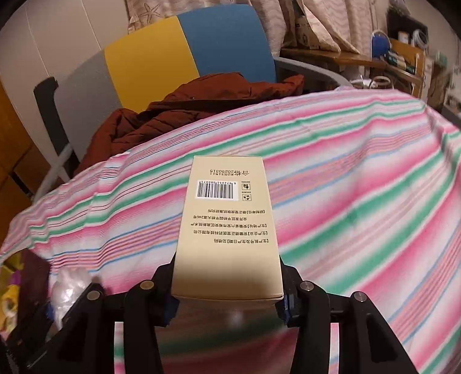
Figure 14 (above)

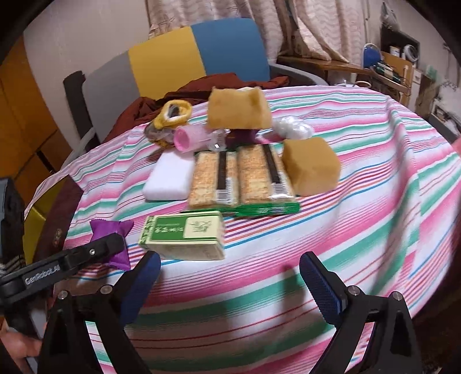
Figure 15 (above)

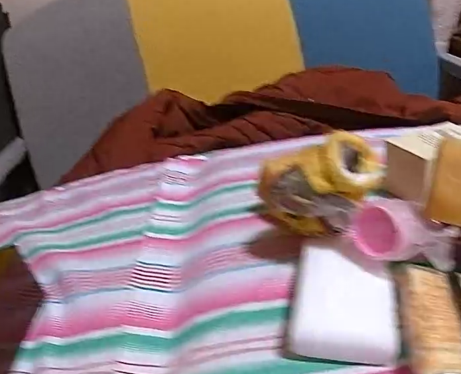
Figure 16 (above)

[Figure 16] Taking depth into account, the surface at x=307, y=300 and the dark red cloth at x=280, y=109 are 43.4 cm apart.
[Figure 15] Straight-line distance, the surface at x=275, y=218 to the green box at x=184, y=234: 8.4 cm.
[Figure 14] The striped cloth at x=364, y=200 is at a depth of 15.3 cm.
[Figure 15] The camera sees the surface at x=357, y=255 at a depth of 11.9 cm.
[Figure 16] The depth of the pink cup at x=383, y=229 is 23.1 cm.
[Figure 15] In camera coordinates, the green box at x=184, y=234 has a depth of 13.6 cm.
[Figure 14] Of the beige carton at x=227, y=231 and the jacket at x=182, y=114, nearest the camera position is the beige carton.
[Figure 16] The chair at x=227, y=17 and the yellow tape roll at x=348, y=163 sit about 80.8 cm from each other.
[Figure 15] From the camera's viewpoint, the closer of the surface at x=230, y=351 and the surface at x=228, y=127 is the surface at x=230, y=351.
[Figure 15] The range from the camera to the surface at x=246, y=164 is 19.4 cm.
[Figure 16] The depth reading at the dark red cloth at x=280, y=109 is 61.4 cm.
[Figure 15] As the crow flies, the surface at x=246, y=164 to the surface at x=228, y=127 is 5.3 cm.
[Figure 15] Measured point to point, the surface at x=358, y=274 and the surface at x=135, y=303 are 16.0 cm apart.
